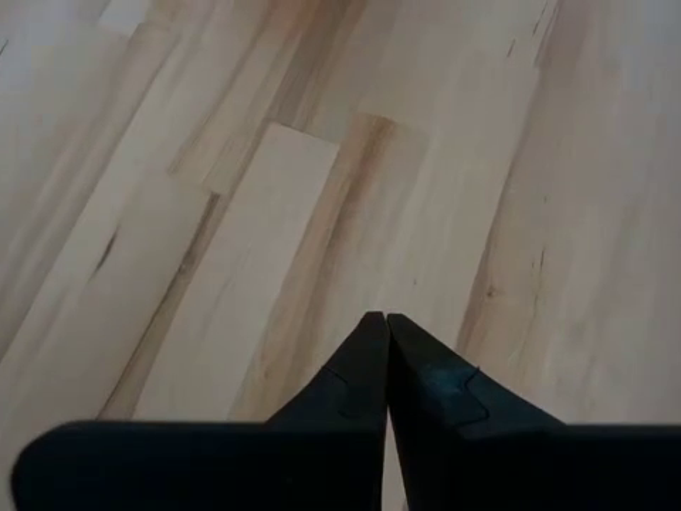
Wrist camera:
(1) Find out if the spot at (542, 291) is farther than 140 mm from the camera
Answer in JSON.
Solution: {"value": true}
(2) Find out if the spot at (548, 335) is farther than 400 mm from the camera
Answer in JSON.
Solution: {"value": false}
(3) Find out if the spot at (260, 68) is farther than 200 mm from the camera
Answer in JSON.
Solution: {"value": true}
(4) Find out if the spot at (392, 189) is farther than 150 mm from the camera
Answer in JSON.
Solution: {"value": true}
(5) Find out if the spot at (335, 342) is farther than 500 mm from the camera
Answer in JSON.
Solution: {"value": false}
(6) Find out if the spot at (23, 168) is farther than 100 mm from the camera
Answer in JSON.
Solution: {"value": true}
